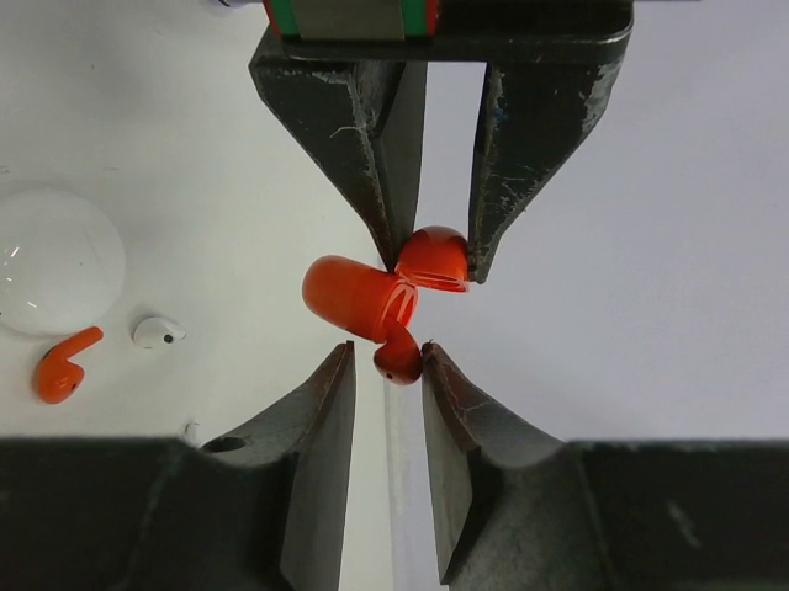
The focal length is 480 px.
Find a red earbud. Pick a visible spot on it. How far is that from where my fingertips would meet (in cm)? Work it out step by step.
Where the fingertips would meet: at (388, 351), depth ≈ 14.9 cm
Red earbud: at (56, 381), depth ≈ 16.5 cm
Forward = object depth - fingertip depth = 16.5 - 14.9 = 1.6 cm
Right of the fingertips ≈ -11.5 cm
Down from the fingertips ≈ 1.2 cm
Total distance = sqrt(forward^2 + right^2 + down^2) = sqrt(1.6^2 + (-11.5)^2 + 1.2^2) = 11.7 cm
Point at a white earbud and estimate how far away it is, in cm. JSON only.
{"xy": [154, 333], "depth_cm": 20.8}
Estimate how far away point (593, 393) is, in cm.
55.4
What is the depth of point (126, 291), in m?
0.206
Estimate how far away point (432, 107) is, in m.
0.517
